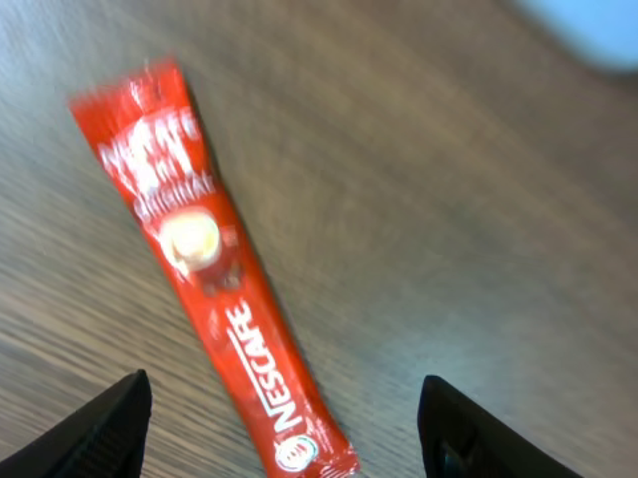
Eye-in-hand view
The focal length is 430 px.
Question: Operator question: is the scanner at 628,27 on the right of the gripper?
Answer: Yes.

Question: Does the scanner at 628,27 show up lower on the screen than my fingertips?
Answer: No.

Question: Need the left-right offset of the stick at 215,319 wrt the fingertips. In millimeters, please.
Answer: About 24 mm left.

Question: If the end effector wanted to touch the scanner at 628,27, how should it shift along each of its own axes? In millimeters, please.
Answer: It's 135 mm right, 77 mm up and 117 mm forward in the gripper's frame.

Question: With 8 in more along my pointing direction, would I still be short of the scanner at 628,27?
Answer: No.

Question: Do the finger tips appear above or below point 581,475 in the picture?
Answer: In the picture, the finger tips are above point 581,475.

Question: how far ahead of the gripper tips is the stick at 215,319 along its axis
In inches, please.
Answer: 2 in from the fingertips.

